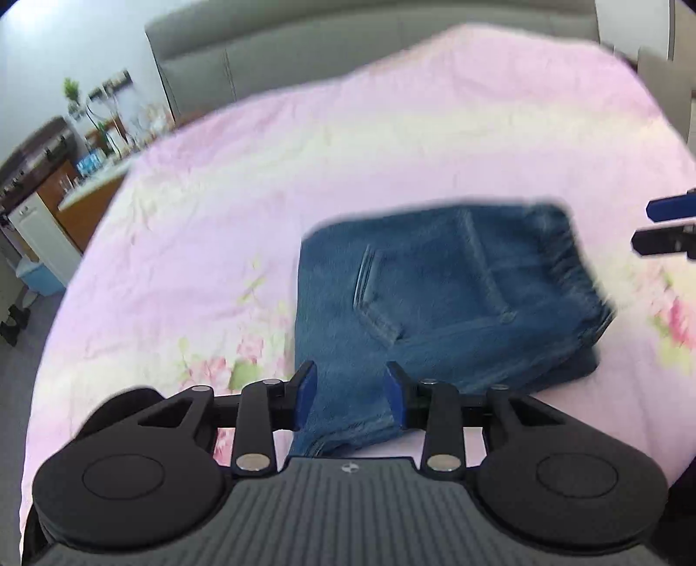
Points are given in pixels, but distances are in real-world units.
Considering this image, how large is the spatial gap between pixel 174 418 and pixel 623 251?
0.530m

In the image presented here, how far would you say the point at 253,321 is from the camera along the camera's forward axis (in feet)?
1.218

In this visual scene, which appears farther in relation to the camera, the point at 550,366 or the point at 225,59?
the point at 225,59

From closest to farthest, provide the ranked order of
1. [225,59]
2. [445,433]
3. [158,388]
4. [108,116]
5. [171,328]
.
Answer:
[445,433] → [158,388] → [171,328] → [225,59] → [108,116]

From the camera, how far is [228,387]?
0.324 m

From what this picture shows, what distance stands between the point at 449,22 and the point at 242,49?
76.3 centimetres

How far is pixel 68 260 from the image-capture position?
1133 mm

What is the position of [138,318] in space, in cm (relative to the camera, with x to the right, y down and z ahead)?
(-30.1, 4.3, 39.9)

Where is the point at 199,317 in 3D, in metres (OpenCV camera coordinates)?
(-0.191, 0.036, 0.389)

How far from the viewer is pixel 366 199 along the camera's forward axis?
0.488 metres

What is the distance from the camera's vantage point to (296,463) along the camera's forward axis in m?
0.061

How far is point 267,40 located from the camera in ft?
2.940

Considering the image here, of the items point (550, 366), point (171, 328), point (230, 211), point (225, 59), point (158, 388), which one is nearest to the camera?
point (550, 366)

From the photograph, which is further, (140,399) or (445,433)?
(140,399)

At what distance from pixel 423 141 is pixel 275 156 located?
300 mm

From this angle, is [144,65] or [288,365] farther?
[144,65]

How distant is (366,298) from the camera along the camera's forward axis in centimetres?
32.6

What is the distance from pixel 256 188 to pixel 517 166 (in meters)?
0.473

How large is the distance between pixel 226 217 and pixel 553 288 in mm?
490

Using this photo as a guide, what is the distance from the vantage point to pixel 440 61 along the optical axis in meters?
0.792

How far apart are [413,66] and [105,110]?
1417mm

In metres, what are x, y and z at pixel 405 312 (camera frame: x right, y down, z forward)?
(0.055, 0.022, 0.307)

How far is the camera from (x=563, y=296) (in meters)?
0.260
